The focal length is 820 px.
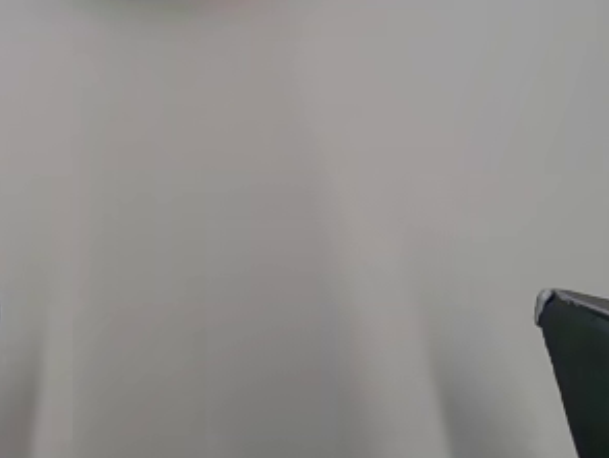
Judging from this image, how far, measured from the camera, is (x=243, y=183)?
0.17m

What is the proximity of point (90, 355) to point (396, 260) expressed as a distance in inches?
2.44

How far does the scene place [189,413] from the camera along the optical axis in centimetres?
13.5

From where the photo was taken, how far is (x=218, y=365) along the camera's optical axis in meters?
0.14

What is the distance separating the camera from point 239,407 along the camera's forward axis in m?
0.14

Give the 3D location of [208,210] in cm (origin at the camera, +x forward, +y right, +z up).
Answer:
(16.4, -2.0, 0.4)

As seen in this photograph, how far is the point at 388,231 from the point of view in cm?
16.8

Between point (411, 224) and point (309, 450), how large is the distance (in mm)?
55

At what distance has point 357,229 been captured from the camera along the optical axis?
167 millimetres

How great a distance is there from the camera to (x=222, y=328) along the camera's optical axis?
147mm

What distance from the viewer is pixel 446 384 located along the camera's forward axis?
146 millimetres

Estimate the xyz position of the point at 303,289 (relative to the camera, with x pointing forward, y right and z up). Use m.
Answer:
(0.155, -0.001, -0.012)

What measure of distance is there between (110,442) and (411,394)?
2.06 inches

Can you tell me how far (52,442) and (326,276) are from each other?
0.06m

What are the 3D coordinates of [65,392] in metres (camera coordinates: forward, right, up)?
(0.134, -0.041, -0.028)

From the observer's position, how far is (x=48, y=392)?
0.13 meters
